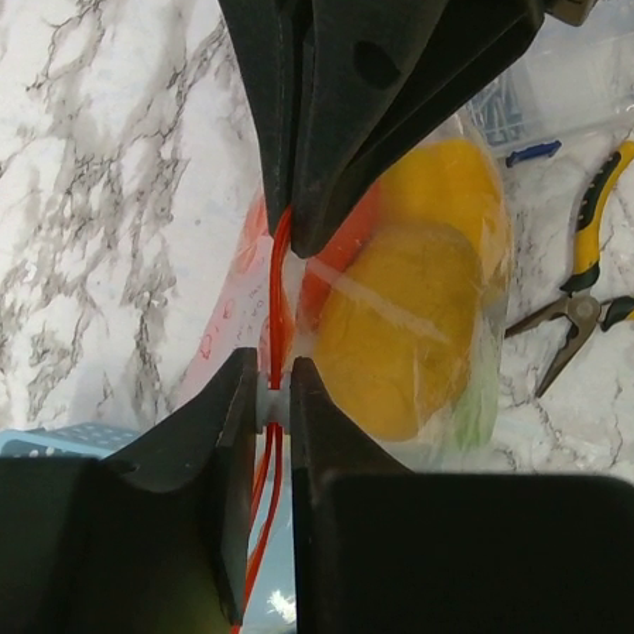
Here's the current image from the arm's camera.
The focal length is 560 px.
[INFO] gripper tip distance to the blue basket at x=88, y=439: 24.2 cm
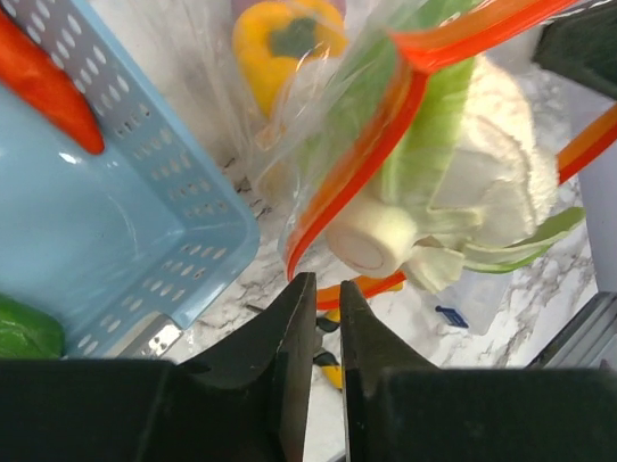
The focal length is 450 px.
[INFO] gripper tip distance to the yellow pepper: 17.4 cm
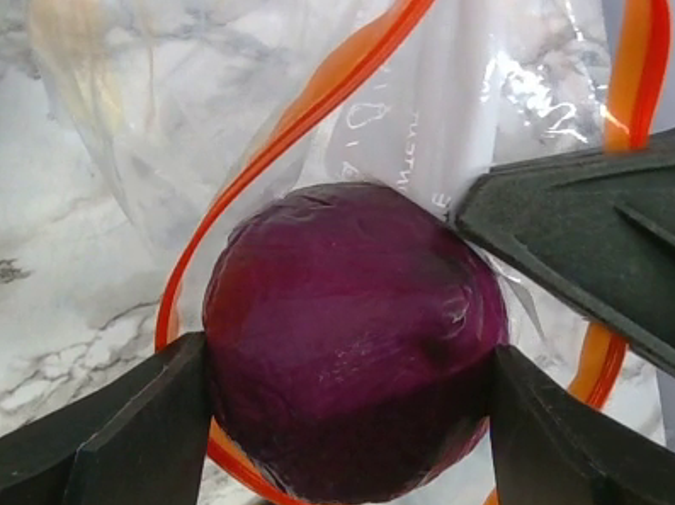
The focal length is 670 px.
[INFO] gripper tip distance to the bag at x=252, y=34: 32.3 cm
